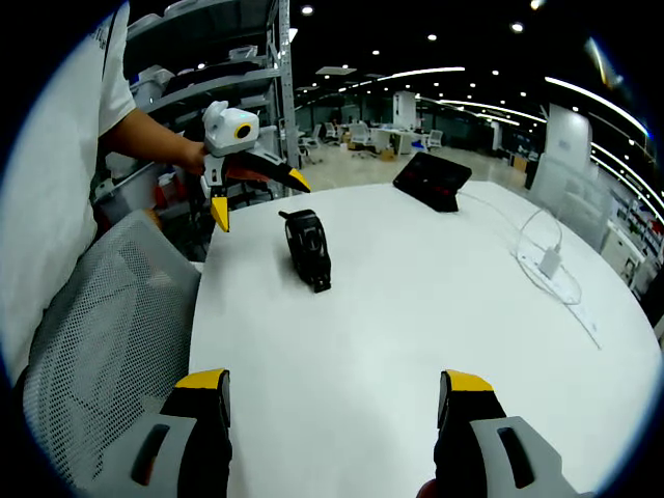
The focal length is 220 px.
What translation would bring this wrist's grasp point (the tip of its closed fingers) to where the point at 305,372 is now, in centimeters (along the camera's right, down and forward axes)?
(-3.4, 4.7, 7.3)

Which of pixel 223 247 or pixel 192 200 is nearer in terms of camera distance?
pixel 223 247

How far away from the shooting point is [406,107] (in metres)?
4.24

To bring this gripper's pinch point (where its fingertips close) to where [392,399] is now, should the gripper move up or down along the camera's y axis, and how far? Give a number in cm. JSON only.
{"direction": "down", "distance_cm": 6.5}

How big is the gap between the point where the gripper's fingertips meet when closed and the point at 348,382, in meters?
0.08

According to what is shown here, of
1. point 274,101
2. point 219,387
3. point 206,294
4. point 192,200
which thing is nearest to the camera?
point 219,387

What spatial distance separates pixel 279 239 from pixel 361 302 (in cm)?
21.1

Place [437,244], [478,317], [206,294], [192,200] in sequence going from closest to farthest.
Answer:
1. [478,317]
2. [206,294]
3. [437,244]
4. [192,200]

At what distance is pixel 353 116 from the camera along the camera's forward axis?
4.82 meters

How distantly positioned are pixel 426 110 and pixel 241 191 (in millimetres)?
5667

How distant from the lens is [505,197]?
627 millimetres

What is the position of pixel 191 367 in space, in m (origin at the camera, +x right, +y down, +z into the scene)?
(-0.166, 0.119, 0.192)

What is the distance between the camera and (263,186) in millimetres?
950

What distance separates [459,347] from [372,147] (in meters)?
4.66

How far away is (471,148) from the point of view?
4.24m

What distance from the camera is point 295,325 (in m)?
0.25

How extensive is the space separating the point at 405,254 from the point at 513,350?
227 millimetres

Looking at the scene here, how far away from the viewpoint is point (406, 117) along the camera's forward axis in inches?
173.13

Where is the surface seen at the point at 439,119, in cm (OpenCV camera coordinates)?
(266.6, -371.8, 427.0)

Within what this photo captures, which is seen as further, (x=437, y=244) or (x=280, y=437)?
(x=437, y=244)

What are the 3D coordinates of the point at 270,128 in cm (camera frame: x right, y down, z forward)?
(-35.1, -73.2, 97.6)

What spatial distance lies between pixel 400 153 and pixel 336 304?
14.961 feet

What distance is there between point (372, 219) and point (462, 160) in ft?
15.20

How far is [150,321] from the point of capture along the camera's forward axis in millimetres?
202

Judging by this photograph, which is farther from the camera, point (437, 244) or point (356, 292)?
point (437, 244)

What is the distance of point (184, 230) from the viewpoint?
1129mm

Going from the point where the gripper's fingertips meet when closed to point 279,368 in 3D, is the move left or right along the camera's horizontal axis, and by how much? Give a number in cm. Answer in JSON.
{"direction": "left", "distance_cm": 6.1}
